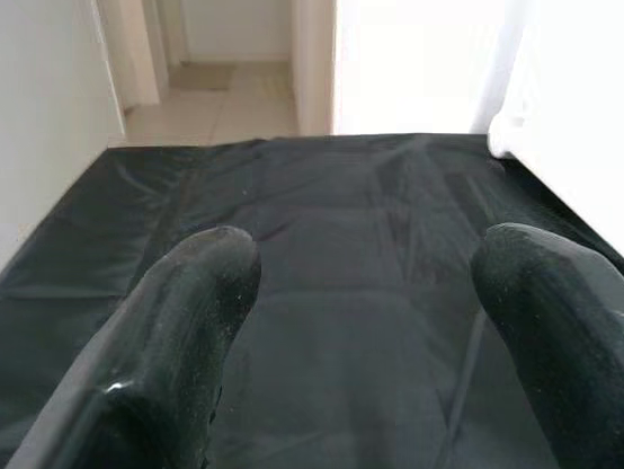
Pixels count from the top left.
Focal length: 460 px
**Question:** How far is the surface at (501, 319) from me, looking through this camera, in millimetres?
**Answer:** ~90 millimetres

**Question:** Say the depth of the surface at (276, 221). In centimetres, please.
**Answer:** ~44.5 centimetres

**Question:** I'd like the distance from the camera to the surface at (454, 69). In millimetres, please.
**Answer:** ~605 millimetres

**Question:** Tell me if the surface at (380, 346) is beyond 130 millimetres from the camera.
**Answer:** yes

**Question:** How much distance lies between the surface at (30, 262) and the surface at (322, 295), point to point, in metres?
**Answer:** ~0.251 metres

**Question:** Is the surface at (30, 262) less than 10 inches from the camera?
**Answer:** no

